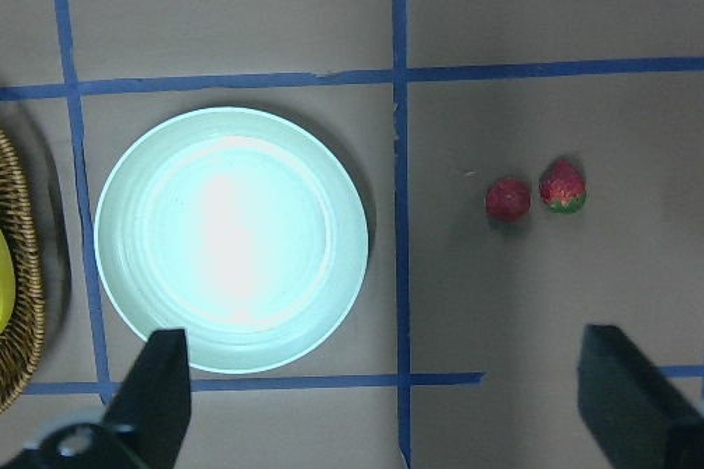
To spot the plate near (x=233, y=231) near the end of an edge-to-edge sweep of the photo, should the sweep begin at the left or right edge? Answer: right
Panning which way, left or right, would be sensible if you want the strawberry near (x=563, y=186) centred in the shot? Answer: right
